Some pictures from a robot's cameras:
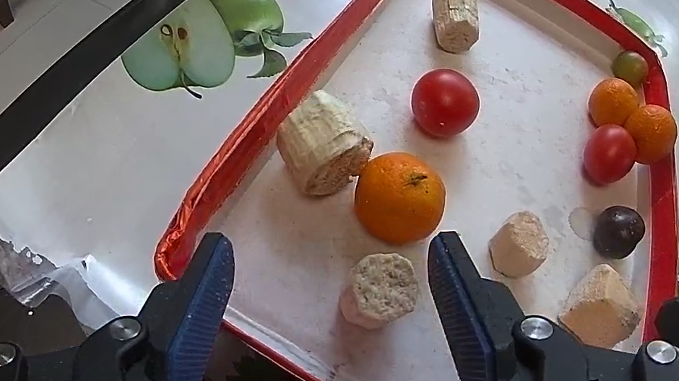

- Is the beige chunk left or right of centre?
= right
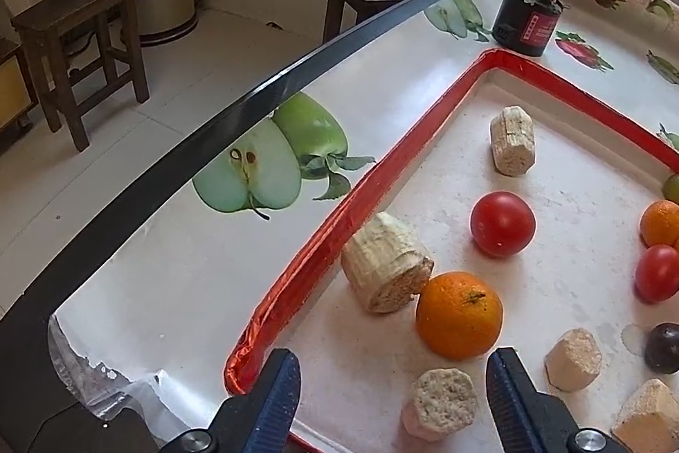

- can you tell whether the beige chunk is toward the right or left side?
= right
